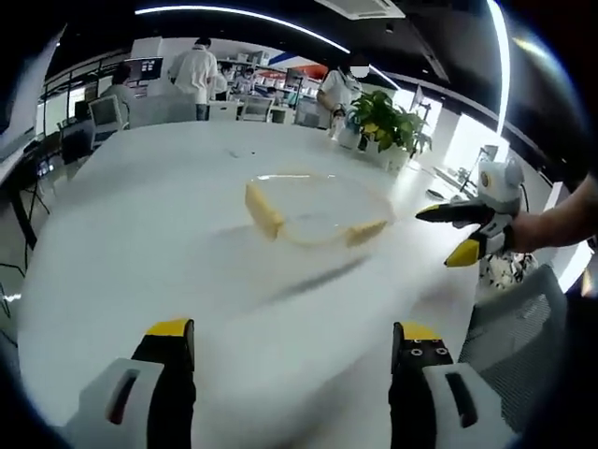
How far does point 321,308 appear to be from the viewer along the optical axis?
0.606 feet

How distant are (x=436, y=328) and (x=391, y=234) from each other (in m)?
0.190

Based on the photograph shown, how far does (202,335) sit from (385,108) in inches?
34.20

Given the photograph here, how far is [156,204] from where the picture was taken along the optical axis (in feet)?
0.801

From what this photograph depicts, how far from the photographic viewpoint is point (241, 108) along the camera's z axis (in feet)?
8.466

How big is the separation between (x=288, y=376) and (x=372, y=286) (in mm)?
146

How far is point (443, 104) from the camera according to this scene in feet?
10.682

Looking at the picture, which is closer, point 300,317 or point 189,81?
point 300,317

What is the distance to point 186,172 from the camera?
0.341m

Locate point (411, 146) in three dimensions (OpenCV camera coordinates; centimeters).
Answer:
(49.2, -36.2, 68.8)

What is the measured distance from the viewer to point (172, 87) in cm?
160.2

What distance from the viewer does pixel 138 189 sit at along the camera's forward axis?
26.2 cm

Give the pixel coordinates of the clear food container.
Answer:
(313, 204)

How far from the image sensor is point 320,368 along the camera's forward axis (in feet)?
0.442

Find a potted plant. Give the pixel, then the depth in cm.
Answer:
(383, 117), 63.9 cm

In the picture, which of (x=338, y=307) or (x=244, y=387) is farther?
(x=338, y=307)

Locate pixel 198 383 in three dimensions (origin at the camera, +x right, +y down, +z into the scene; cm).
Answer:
(-7.2, 11.2, 10.0)

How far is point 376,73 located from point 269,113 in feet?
12.244

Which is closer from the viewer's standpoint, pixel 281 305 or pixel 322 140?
pixel 281 305

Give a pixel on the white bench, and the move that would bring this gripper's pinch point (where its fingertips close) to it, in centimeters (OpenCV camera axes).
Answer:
(140, 243), offset (-18.4, -3.5, 5.8)
